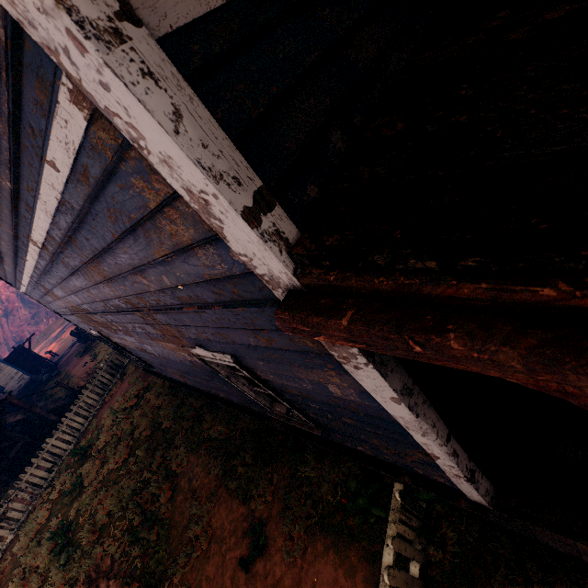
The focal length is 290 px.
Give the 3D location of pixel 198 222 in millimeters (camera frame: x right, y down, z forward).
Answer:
(-379, -284, 1171)

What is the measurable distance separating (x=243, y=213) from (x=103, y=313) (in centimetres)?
423

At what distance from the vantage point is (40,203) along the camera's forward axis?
70.8 inches

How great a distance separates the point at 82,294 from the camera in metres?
3.89

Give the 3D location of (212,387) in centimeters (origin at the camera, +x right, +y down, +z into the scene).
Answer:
(-150, 172, 542)

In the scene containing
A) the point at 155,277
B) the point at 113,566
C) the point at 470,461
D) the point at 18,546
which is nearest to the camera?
the point at 155,277

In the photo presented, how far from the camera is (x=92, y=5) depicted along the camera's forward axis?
0.72 meters

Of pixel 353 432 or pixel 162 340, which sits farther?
pixel 162 340

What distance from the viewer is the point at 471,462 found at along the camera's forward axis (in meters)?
2.40

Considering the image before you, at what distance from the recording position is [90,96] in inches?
33.5

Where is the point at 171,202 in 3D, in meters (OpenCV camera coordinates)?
(-0.49, -0.36, 1.17)

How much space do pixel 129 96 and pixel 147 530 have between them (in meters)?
8.94

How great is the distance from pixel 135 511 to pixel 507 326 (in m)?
9.58

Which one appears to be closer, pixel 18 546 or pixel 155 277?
pixel 155 277

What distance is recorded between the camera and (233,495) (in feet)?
19.7

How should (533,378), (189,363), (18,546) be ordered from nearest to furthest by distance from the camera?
(533,378) < (189,363) < (18,546)

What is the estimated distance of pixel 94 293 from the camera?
3.43 m

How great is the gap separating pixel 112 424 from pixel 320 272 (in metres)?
13.1

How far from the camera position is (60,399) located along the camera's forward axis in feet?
50.2

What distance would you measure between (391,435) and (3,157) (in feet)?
10.0

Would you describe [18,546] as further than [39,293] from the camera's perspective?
Yes

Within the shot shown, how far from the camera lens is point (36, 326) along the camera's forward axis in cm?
4959

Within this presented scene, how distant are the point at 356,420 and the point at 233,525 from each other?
4.79 metres
